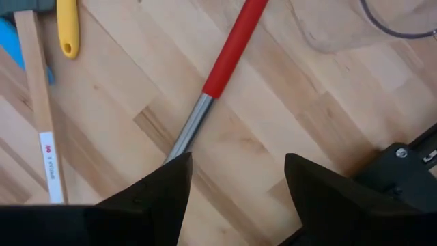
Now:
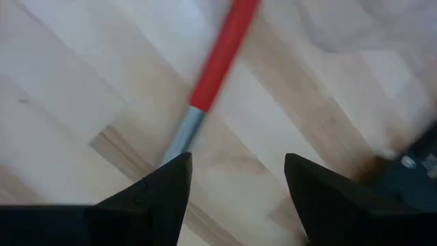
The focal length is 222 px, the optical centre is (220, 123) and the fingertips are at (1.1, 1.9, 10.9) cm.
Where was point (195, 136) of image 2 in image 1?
[206, 117]
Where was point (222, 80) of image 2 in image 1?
[229, 73]
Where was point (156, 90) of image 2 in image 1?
[180, 81]
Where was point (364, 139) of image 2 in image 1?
[361, 132]
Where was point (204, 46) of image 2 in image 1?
[217, 48]
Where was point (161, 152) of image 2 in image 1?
[181, 128]
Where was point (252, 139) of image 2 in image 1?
[254, 123]
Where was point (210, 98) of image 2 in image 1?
[220, 88]
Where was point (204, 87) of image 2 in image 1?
[213, 78]
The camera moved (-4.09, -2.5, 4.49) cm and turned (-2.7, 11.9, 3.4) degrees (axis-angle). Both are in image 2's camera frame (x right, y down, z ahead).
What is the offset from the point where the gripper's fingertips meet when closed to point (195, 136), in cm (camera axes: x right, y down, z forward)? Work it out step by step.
In image 1: (206, 117)
Lens distortion: small
Corrected for the turn = (206, 117) rotated by (2.7, -11.9, -3.4) degrees = (158, 108)
Parallax in x = 158 − 195 = -37 px
Pixels from centre = 158 − 220 = -62 px
Depth = (focal length × move right − pixels from centre × move ahead) ÷ parallax = (222 × (-4.09) − (-62) × 4.49) ÷ (-37) = (-907.98 − (-278.38)) ÷ (-37) = -629.6 ÷ (-37) = 17.0 cm
Right of the camera = (x − centre x) × depth ÷ focal length = (195 − 220) × 17.0 ÷ 222 = -1.9 cm
Down from the camera = (y − centre y) × depth ÷ focal length = (136 − 123) × 17.0 ÷ 222 = 1.0 cm
Offset = (right, down, depth) − fingertips = (-1.9, 1.0, 17.0) − (1.1, 1.9, 10.9) = (-3.0, -0.9, 6.1) cm
Between the fingers? no
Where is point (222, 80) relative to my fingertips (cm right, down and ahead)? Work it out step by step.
In image 1: (229, 73)
Lens distortion: small
Corrected for the turn = (229, 73) rotated by (2.7, -11.9, -3.4) degrees = (179, 62)
Parallax in x = 179 − 222 = -43 px
Pixels from centre = 179 − 220 = -41 px
Depth = (focal length × move right − pixels from centre × move ahead) ÷ parallax = (222 × (-4.09) − (-41) × 4.49) ÷ (-43) = (-907.98 − (-184.09)) ÷ (-43) = -723.89 ÷ (-43) = 16.8 cm
Right of the camera = (x − centre x) × depth ÷ focal length = (222 − 220) × 16.8 ÷ 222 = 0.2 cm
Down from the camera = (y − centre y) × depth ÷ focal length = (80 − 123) × 16.8 ÷ 222 = -3.3 cm
Offset = (right, down, depth) − fingertips = (0.2, -3.3, 16.8) − (1.1, 1.9, 10.9) = (-0.9, -5.2, 5.9) cm
Between the fingers? no
